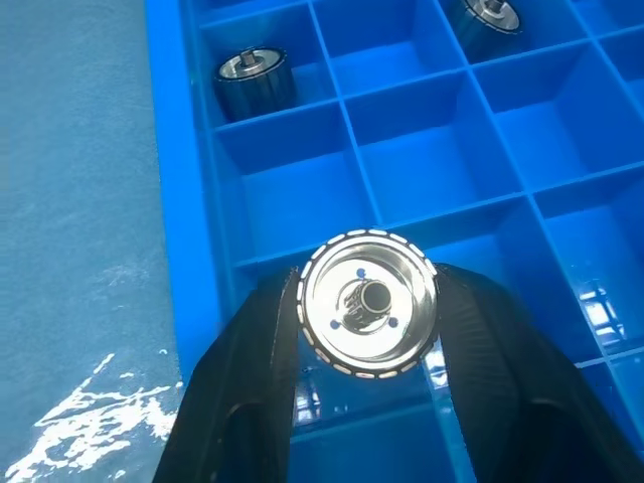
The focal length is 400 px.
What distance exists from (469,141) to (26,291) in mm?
207

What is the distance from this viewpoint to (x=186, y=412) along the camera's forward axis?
6.4 cm

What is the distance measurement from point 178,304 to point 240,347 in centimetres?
4.0

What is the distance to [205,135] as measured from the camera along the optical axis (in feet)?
0.458

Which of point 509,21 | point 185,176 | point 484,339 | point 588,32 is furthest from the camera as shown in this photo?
point 509,21

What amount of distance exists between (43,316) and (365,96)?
0.550ft

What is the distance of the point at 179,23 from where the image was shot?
149mm

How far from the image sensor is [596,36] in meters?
0.147

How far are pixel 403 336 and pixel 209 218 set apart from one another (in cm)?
6.5

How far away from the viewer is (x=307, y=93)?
0.190 metres

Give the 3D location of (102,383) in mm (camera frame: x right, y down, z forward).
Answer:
(-90, 57, 158)

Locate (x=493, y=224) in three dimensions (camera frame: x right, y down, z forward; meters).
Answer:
(0.065, -0.007, 0.150)

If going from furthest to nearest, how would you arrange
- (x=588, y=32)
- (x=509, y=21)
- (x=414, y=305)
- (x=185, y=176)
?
(x=509, y=21)
(x=588, y=32)
(x=185, y=176)
(x=414, y=305)

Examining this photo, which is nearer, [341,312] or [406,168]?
[341,312]

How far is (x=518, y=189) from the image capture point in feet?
0.442

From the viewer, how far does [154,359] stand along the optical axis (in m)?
0.160

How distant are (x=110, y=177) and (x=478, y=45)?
0.185m

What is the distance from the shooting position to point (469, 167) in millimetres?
168

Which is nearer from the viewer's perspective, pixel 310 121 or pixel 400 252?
pixel 400 252

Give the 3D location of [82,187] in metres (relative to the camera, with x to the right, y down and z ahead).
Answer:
(-0.122, -0.029, 0.196)

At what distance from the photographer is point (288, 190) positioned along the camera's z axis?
0.570 feet

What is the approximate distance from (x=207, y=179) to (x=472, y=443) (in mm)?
103

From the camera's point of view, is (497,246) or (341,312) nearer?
(341,312)
